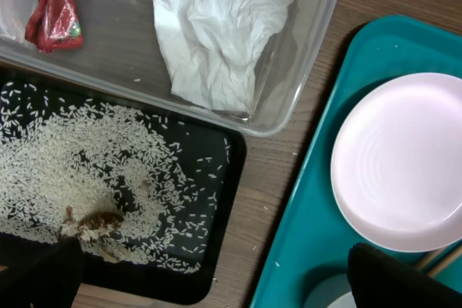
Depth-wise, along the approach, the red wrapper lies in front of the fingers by 215 millimeters.
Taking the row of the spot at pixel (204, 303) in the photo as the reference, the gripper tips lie above it.
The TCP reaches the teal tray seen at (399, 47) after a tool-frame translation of 193 millimeters right, 46 millimeters up and 241 millimeters forward.
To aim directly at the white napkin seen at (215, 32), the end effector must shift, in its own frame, up.
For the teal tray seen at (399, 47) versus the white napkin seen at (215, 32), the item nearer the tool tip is the white napkin.
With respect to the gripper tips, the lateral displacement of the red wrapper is 154 millimeters left.
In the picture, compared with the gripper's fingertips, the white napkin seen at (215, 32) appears higher.
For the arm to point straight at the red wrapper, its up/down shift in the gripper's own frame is 63 millimeters up.
